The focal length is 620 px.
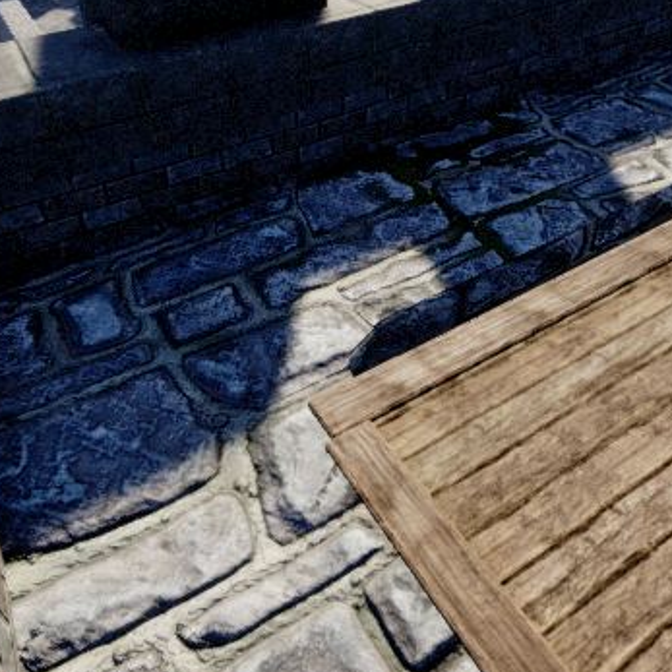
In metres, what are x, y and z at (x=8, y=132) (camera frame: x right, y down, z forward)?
(-1.70, -1.06, 3.02)

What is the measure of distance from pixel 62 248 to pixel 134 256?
0.44 meters

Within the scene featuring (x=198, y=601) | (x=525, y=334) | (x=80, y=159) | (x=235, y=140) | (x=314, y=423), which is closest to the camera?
(x=198, y=601)

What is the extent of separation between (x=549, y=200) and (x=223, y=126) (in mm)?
2123

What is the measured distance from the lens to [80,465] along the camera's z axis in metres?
2.67

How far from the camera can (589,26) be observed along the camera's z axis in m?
4.85

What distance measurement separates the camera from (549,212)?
386 cm

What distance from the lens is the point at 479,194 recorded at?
4.01 m

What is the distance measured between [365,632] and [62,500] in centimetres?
126

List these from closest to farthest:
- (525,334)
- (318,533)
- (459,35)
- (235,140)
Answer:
(318,533) → (525,334) → (235,140) → (459,35)

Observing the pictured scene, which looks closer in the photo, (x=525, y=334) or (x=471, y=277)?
(x=525, y=334)

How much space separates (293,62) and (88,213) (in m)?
1.55

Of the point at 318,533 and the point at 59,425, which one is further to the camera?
the point at 59,425

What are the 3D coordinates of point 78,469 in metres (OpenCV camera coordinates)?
(-1.07, 0.53, 2.65)

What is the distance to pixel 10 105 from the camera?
2.94m

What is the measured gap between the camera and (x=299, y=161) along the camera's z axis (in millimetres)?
4145

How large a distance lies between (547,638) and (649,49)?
17.5 ft

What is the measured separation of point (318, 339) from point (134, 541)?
3.99 feet

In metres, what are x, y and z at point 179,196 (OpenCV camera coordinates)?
(-1.00, -0.90, 3.82)

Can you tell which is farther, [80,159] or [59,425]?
[80,159]

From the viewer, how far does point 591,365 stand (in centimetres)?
300

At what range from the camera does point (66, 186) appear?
11.1 ft

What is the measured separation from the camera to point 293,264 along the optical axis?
11.7 feet
